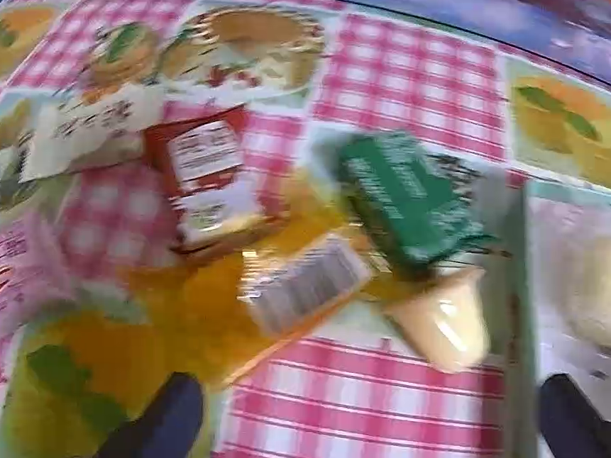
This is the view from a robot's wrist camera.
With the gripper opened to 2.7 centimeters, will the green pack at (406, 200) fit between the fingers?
No.
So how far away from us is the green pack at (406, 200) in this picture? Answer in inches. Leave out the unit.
7.9
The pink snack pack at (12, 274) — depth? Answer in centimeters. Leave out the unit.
14.4
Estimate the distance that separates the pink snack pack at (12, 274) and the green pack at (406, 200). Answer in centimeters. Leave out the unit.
18.5
